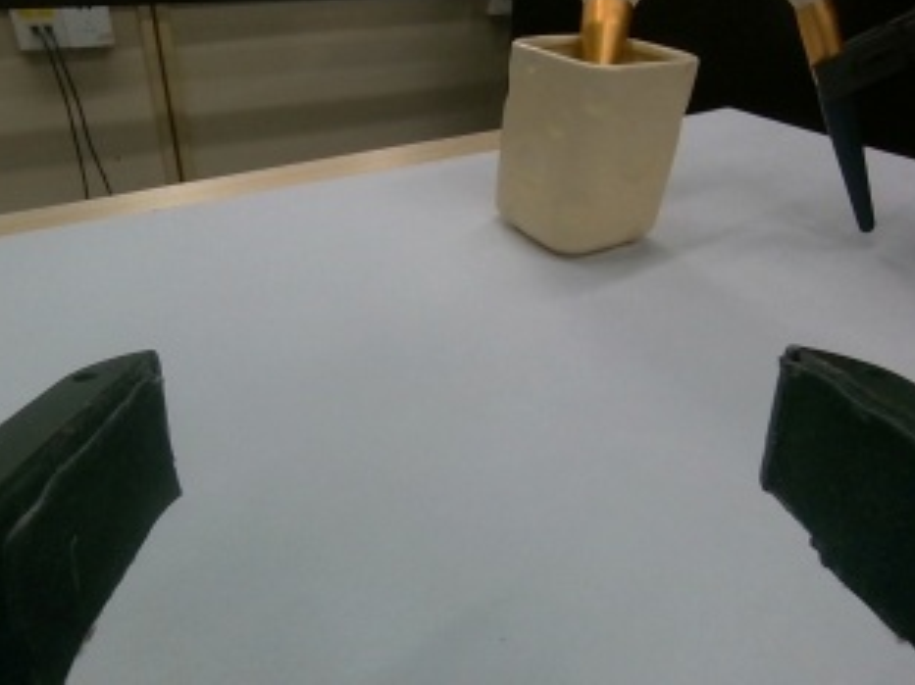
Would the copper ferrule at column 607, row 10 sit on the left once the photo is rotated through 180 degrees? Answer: yes
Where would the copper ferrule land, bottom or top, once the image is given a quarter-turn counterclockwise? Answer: top
